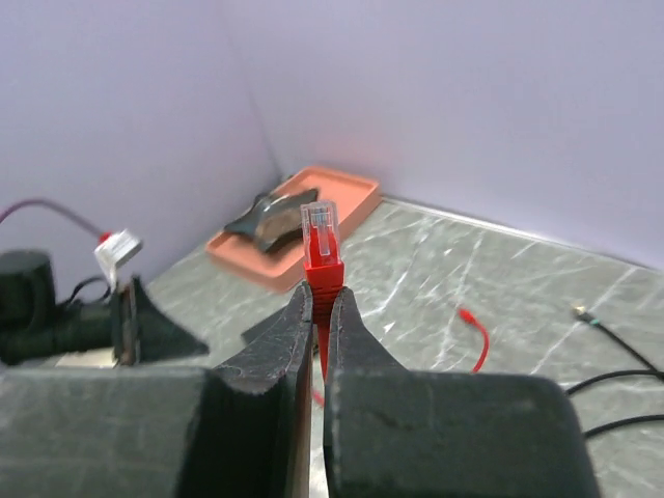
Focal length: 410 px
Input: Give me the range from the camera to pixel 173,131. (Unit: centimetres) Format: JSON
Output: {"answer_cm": 85.1}
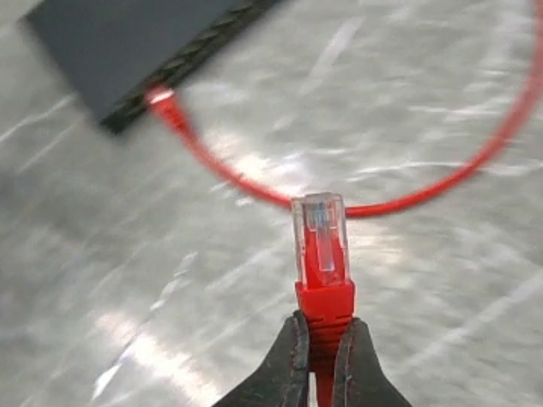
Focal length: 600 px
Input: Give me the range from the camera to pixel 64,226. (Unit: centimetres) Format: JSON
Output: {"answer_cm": 41.1}
